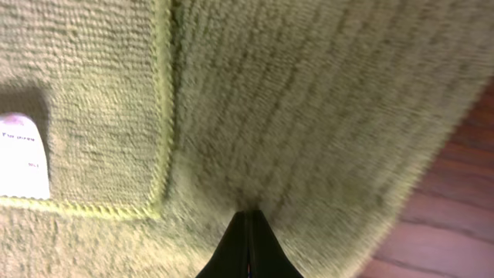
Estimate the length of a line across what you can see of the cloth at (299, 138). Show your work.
Real size ≈ 13.8 cm
Opposite edges: (47, 138), (445, 138)
Apparent size = 445 − 47 = 398 px
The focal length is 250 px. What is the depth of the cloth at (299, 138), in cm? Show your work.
Distance = focal length × real size / apparent size = 250 × 13.8 / 398 = 8.7 cm
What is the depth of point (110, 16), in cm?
6.8
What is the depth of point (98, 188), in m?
0.088
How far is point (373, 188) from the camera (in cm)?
9.7
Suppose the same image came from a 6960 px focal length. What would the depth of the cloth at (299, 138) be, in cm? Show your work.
Distance = focal length × real size / apparent size = 6960 × 13.8 / 398 = 241.3 cm
